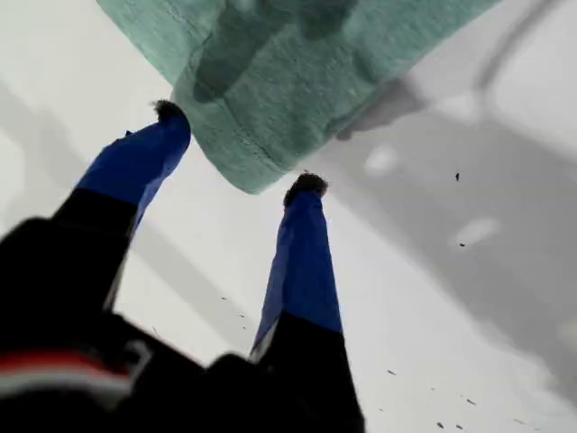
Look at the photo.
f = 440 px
The distance between the lens and pixel (x=572, y=332) is 15.3 centimeters.
From where the picture was taken, pixel (x=574, y=293) is about 14.5 centimeters away.
From the look of it, pixel (x=575, y=378) is 16.3 centimeters from the camera.
